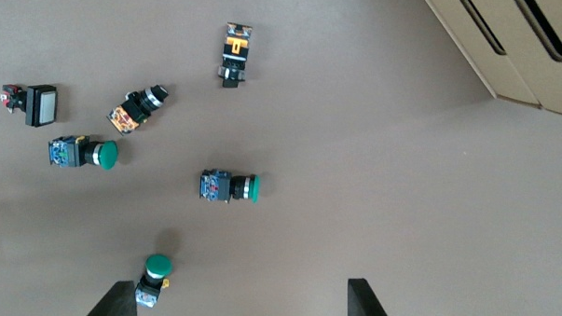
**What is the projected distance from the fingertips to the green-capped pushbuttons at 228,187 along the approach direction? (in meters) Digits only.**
0.317

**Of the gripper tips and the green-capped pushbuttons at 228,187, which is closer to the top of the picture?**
the green-capped pushbuttons at 228,187

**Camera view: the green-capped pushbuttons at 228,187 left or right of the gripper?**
left

